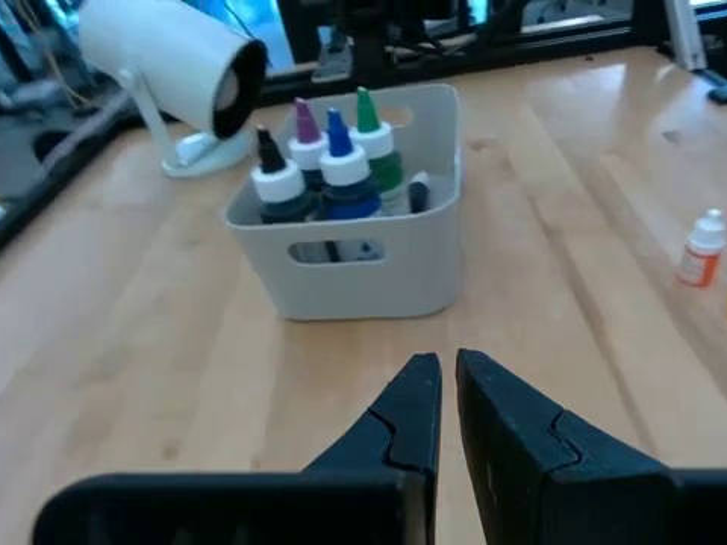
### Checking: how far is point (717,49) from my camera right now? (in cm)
63.6 centimeters.

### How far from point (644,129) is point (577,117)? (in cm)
7.1 centimeters.

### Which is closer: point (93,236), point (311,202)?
Point (311,202).

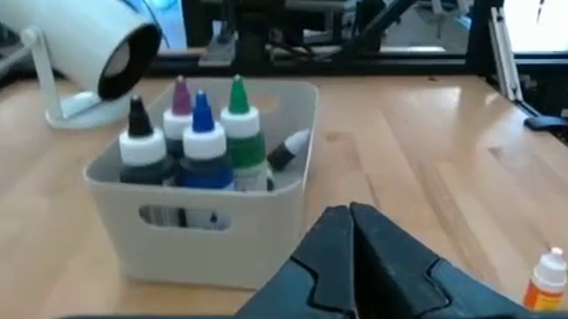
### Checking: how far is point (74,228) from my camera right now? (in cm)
37.3 centimeters.

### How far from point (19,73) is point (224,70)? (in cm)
32.3 centimeters.

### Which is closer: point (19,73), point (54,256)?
Point (54,256).

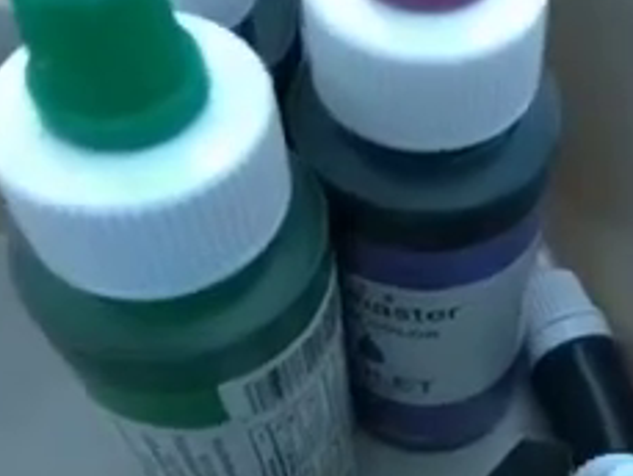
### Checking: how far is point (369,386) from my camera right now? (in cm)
15.8 centimeters.

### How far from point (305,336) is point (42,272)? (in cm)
3.0 centimeters.

